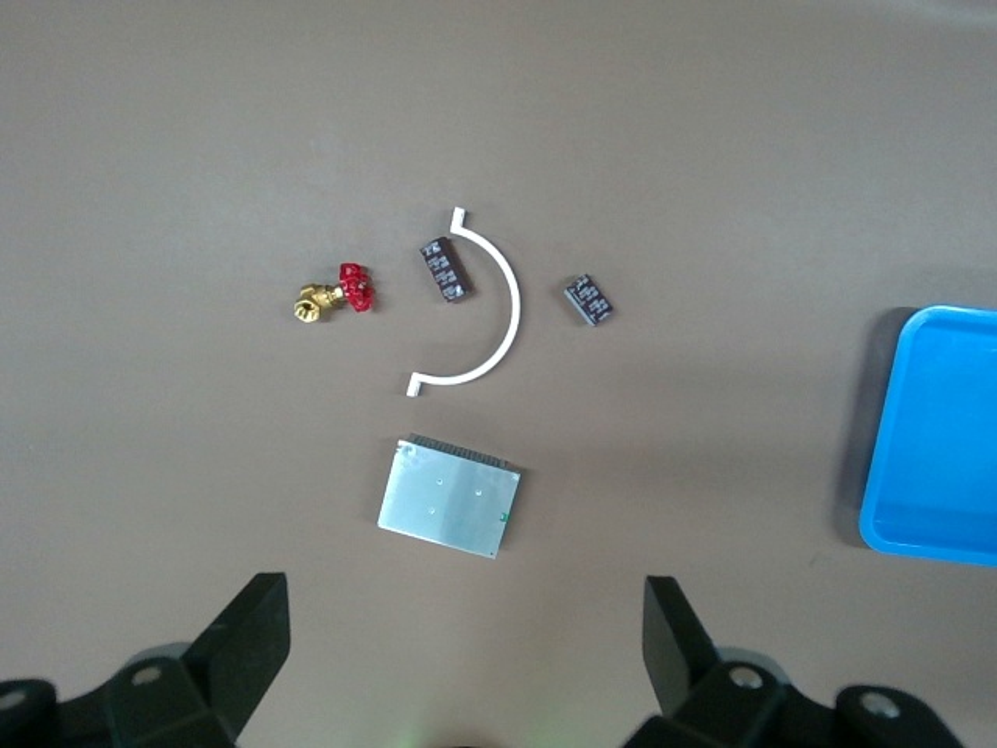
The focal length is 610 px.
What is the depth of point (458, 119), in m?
0.608
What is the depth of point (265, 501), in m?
0.673
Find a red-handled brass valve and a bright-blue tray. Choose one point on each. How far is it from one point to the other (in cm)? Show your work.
Red-handled brass valve: at (354, 289), depth ≈ 59.4 cm
Bright-blue tray: at (929, 507), depth ≈ 65.2 cm
Gap in the image plane ≈ 65.2 cm
Depth gap = 65.2 − 59.4 = 5.8 cm
Distance = √(gap in the image plane² + depth gap²) = √(65.2² + 5.8²) = 65.5 cm
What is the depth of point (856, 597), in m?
0.672
